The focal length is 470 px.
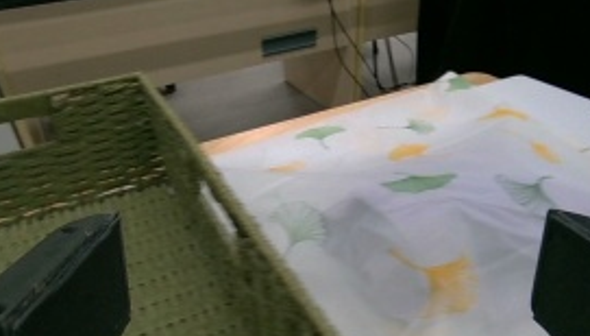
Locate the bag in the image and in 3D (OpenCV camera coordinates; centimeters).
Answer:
(425, 195), at (12.2, 2.6, 44.8)

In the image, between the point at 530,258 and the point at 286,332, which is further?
the point at 530,258

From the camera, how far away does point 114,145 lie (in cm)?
43.7

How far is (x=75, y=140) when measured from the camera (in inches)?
16.52

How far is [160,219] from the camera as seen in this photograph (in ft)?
1.386

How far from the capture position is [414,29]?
6.059 feet

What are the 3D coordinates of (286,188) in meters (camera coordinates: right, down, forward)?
(-0.009, 0.021, 0.464)

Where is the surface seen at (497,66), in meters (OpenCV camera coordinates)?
(0.635, -0.315, 1.532)

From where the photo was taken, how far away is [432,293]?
1.120 feet

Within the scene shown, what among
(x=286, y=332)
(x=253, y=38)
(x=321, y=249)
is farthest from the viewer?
(x=253, y=38)

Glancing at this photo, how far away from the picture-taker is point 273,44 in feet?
5.275

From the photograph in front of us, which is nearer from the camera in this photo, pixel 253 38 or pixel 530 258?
pixel 530 258

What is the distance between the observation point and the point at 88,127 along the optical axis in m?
0.420

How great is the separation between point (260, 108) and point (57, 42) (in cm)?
88.8

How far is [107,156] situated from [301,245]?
0.661 feet

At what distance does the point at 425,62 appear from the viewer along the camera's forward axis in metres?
1.673

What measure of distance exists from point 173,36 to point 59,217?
111.2 cm

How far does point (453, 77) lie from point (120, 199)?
0.453 metres
